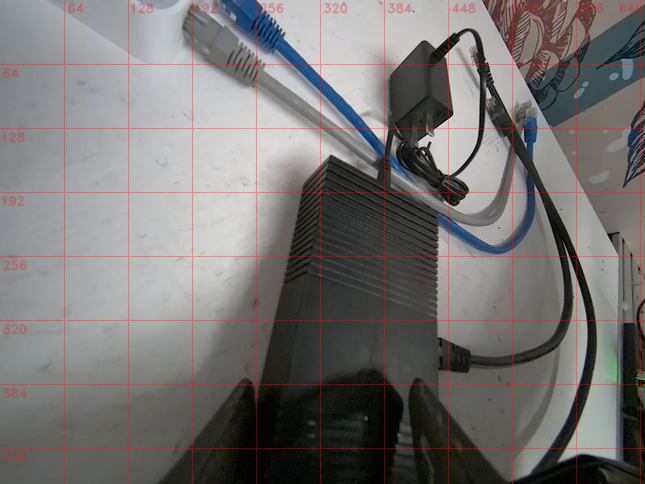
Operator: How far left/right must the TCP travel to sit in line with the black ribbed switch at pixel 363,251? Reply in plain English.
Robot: I need to move sideways to line up with the black ribbed switch at pixel 363,251, and the move is 0.6 inches to the right.
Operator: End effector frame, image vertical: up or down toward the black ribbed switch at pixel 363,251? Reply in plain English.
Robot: For the jaws to point directly at the black ribbed switch at pixel 363,251, the camera frame direction is up.
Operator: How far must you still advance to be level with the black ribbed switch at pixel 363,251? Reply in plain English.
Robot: Measured along the approach axis, the fingertips are short of the black ribbed switch at pixel 363,251 by 1.4 inches.
